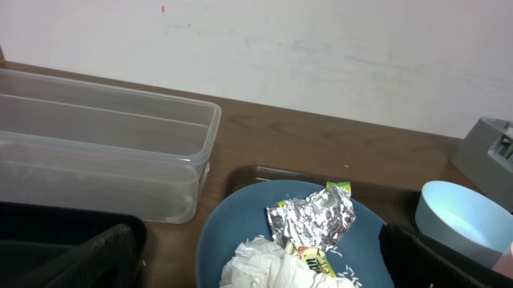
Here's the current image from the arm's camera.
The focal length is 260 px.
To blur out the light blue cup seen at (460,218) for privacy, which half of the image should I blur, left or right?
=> Right.
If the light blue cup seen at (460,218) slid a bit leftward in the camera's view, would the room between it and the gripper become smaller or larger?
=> Smaller.
